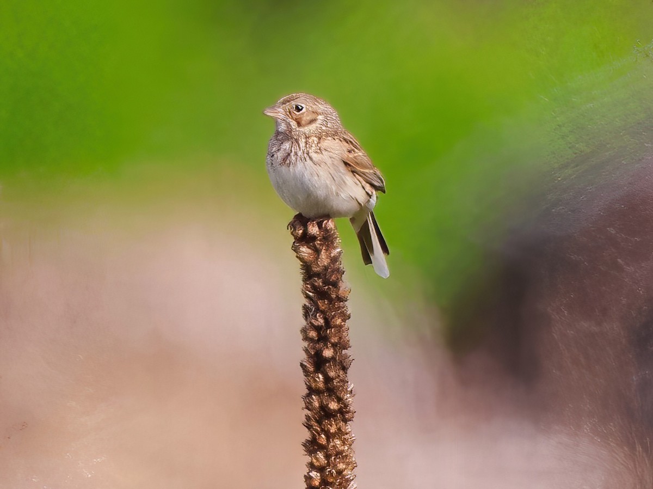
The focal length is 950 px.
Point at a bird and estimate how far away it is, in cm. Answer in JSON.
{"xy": [326, 171], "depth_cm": 54.8}
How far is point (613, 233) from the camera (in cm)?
68.5
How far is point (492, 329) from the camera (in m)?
0.692
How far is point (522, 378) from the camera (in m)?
0.689
